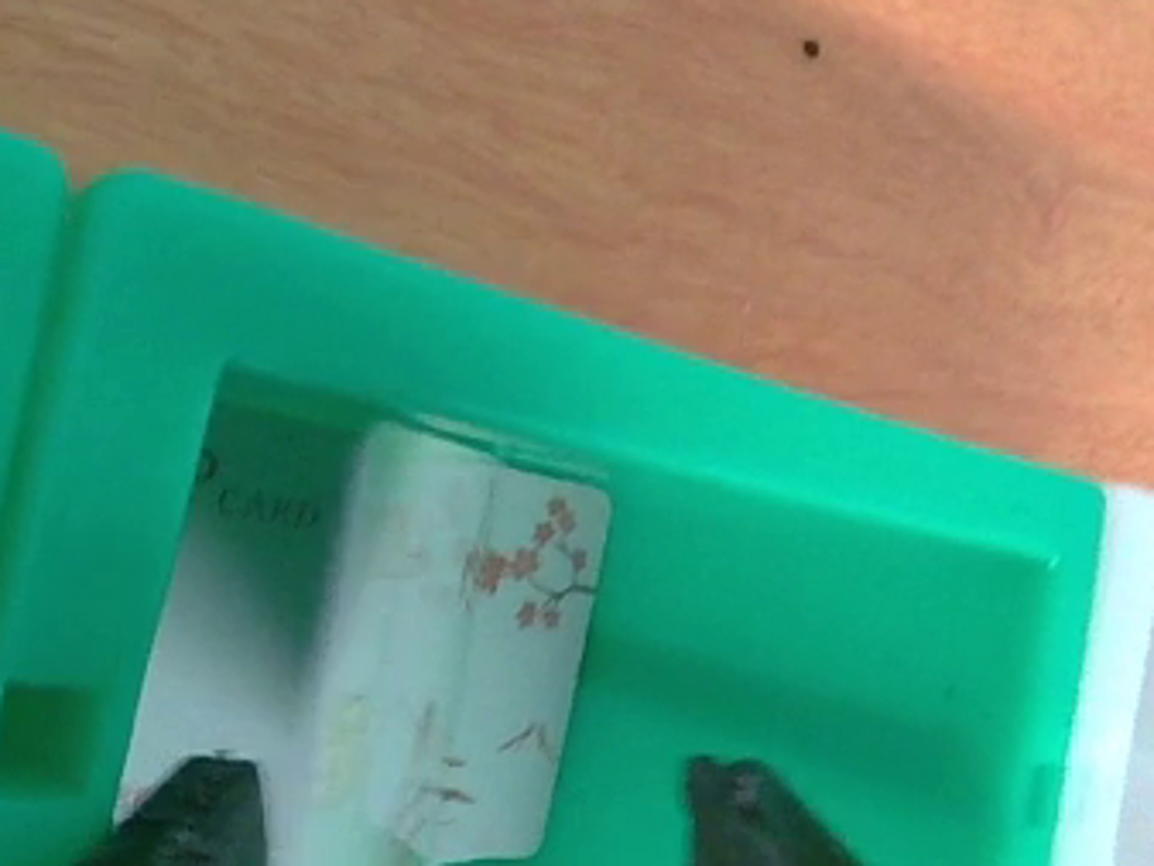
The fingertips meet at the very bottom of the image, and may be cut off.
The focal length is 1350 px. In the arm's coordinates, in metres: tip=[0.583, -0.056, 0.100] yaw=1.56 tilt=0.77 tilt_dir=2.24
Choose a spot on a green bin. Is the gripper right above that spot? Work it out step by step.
Green bin: at (118, 278)
Spot straight below the gripper: (61, 631)
Gap right in the image: about -0.025 m (measured in the arm's xy plane; from this camera angle, the point appears right of the landing spot)
Gap up in the image: about 0.038 m
Image right, in the arm's axes = (cos(yaw), sin(yaw)) = (cos(1.56), sin(1.56)) = (0.011, 1.000)
Image up, in the arm's axes = (-sin(yaw), cos(yaw)) = (-1.000, 0.011)
Move = gap right * image right + gap up * image up = -0.025 * (0.011, 1.000) + 0.038 * (-1.000, 0.011) = (-0.038, -0.025) m
Goal = tip + move = (0.583, -0.056) + (-0.038, -0.025) = (0.545, -0.081) m
Distance to move = sqrt((-0.038)^2 + (-0.025)^2) = 0.045 m
Lined up (within 0.02 m)? 0.045 >= 0.02, so no
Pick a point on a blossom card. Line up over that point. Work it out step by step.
Blossom card: at (470, 655)
Spot straight below the gripper: (61, 631)
Gap right in the image: about 0.053 m
Gap up in the image: about -0.007 m
Image right, in the arm's axes = (cos(yaw), sin(yaw)) = (cos(1.56), sin(1.56)) = (0.011, 1.000)
Image up, in the arm's axes = (-sin(yaw), cos(yaw)) = (-1.000, 0.011)
Move = gap right * image right + gap up * image up = 0.053 * (0.011, 1.000) + (-0.007) * (-1.000, 0.011) = (0.008, 0.053) m
Goal = tip + move = (0.583, -0.056) + (0.008, 0.053) = (0.591, -0.003) m
Distance to move = sqrt(0.008^2 + 0.053^2) = 0.054 m
Lined up already (within 0.02 m)? 0.054 >= 0.02, so no
